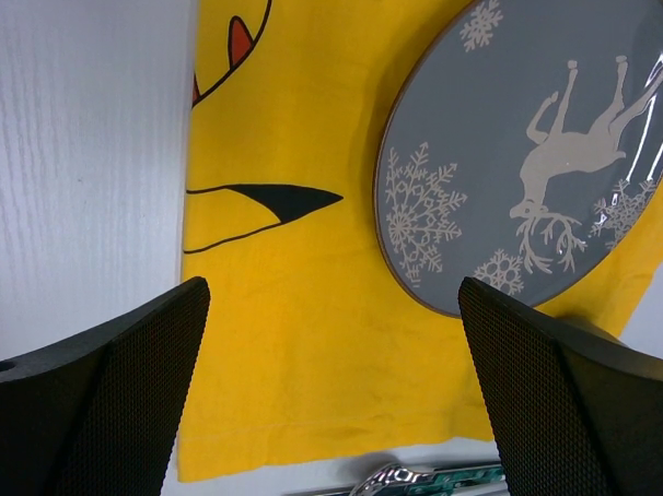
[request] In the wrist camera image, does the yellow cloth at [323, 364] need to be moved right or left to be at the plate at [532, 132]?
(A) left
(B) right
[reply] B
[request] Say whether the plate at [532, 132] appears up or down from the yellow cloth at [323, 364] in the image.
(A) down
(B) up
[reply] B
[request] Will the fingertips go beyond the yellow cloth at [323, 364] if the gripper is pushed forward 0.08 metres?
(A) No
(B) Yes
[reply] B
